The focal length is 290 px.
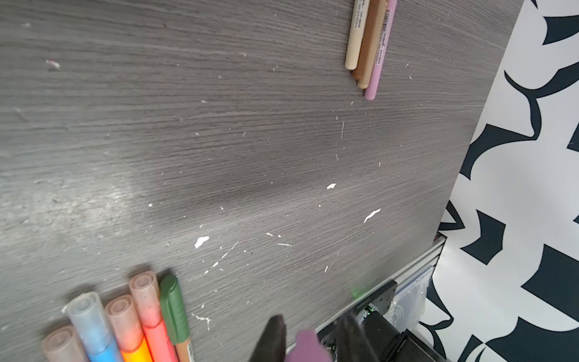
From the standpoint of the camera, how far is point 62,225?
0.520ft

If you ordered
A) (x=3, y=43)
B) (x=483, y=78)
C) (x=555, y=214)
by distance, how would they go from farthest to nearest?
(x=555, y=214), (x=483, y=78), (x=3, y=43)

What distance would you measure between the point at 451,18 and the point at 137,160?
0.35m

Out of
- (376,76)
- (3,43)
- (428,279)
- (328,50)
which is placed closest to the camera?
(3,43)

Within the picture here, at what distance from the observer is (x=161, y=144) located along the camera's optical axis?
17.2cm

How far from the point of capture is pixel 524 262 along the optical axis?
0.54 m

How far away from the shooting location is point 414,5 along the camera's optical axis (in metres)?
0.27

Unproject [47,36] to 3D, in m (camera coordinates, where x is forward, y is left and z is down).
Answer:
(0.126, 0.102, -0.057)

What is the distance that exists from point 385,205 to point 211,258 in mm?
254

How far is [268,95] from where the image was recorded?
0.668ft

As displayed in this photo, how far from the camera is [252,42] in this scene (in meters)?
0.18

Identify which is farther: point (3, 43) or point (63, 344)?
point (63, 344)

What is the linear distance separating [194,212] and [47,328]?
98mm

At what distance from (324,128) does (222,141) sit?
0.320 ft

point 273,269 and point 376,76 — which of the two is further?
point 273,269

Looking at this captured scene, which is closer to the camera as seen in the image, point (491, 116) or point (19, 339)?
point (19, 339)

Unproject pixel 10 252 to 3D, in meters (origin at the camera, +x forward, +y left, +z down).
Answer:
(0.150, 0.135, 0.032)

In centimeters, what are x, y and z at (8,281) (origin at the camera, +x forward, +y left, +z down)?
(15.4, 14.0, 4.7)

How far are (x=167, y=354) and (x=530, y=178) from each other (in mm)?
625

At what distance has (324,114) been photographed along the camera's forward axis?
24.7 cm

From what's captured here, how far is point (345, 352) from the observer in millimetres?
80

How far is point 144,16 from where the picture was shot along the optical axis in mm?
142

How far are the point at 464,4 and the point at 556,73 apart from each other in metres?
0.29
